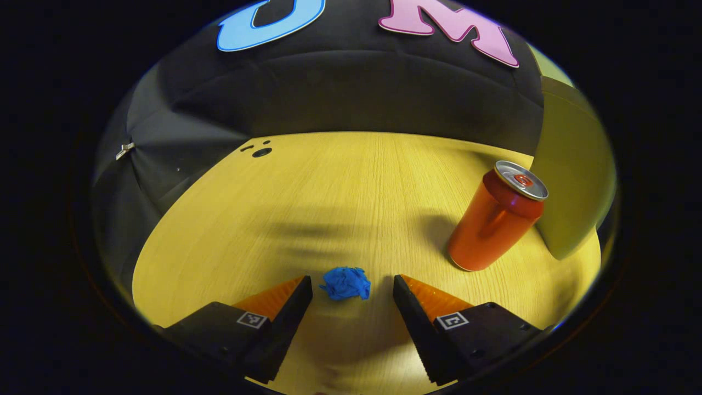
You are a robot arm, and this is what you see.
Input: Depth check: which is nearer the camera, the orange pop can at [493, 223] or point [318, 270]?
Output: The orange pop can at [493, 223].
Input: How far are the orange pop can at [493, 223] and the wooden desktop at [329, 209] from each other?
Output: Roughly 189mm.
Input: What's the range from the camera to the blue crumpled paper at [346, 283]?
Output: Roughly 138mm.
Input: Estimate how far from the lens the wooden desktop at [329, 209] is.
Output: Roughly 230mm.
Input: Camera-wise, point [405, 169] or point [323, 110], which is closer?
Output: Point [405, 169].
